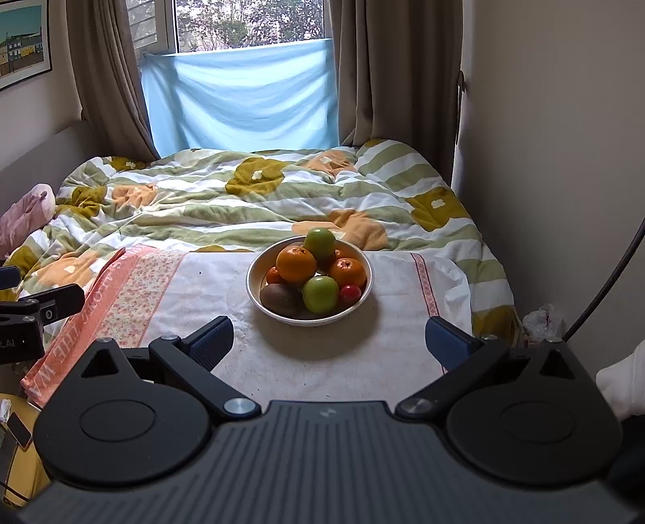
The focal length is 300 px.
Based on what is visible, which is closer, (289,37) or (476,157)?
(476,157)

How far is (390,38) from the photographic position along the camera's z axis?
1.053m

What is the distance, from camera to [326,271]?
18.77 inches

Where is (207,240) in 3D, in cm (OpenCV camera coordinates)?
(-37.8, -2.2, 91.4)

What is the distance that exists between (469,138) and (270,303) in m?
1.265

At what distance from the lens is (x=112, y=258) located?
1.756 ft

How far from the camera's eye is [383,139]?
1282mm

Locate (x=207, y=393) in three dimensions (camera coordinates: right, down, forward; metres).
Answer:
(-0.028, 0.034, 0.061)

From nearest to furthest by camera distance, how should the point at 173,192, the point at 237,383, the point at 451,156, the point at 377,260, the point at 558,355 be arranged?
the point at 558,355
the point at 237,383
the point at 377,260
the point at 173,192
the point at 451,156

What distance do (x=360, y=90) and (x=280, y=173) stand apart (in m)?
0.531

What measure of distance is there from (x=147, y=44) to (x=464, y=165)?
1.906 meters

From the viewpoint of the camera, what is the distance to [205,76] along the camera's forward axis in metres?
1.387

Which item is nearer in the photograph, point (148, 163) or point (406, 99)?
point (406, 99)

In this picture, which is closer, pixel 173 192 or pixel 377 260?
pixel 377 260

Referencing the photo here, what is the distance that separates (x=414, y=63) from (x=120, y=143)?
1.670m

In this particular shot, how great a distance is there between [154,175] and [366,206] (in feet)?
3.531

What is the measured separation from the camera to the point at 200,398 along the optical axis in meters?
0.061

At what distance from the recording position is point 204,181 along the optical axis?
3.863 feet

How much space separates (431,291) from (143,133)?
1.733 metres

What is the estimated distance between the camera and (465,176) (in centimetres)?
133.0

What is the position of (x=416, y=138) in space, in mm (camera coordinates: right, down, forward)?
(460, -556, 1407)

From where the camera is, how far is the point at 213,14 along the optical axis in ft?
3.940

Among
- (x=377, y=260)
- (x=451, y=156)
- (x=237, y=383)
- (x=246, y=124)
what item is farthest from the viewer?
(x=246, y=124)
